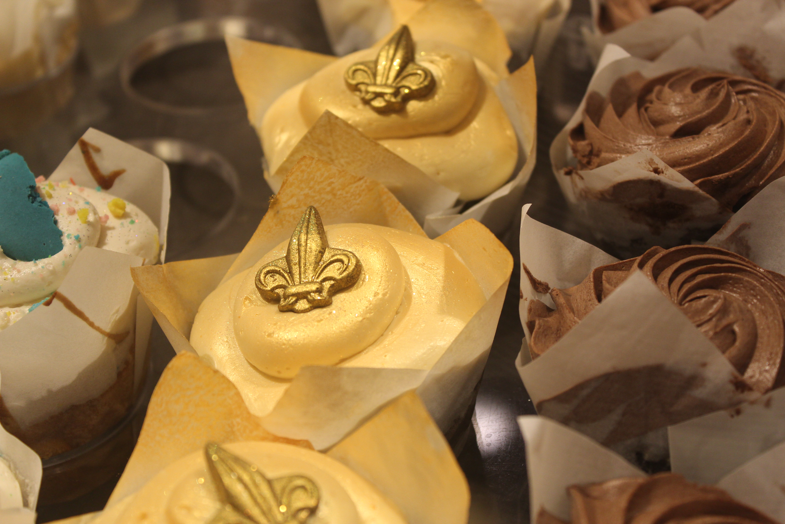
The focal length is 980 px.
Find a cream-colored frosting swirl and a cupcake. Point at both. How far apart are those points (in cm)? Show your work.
Cream-colored frosting swirl: at (353, 323), depth ≈ 23.1 cm
Cupcake: at (339, 306), depth ≈ 23.3 cm
Difference across the image ≈ 0.5 cm
Depth difference = 23.3 − 23.1 = 0.2 cm
Straight-line distance = √(difference across the image² + depth difference²) = √(0.5² + 0.2²) = 0.5 cm
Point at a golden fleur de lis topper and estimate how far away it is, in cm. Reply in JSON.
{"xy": [308, 269], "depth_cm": 23.6}
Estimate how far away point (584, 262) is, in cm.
25.2
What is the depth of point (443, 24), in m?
0.333
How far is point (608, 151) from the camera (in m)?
0.278
